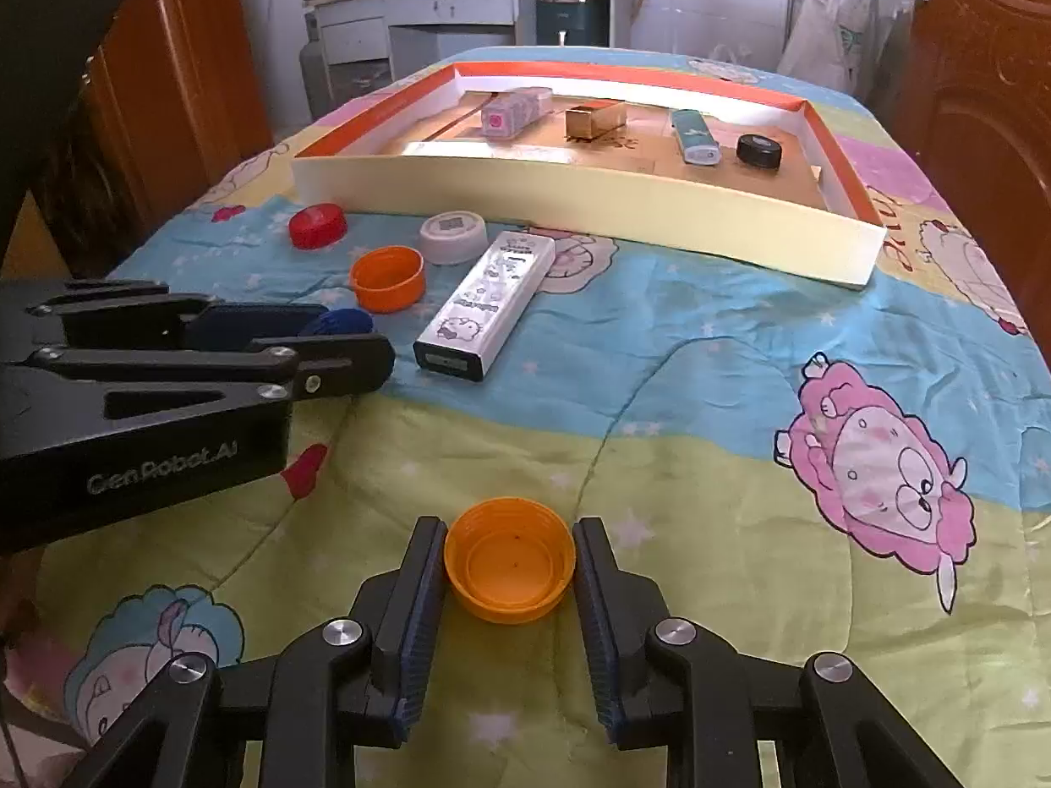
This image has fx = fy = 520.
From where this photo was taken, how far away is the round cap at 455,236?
8.4 in
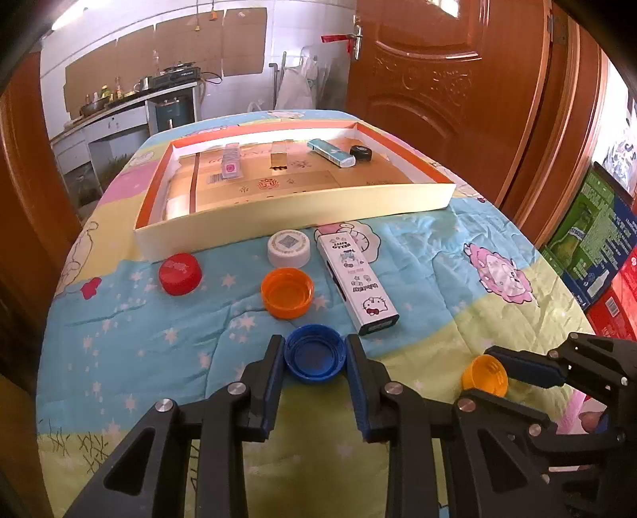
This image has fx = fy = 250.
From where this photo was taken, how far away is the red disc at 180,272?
5.5 in
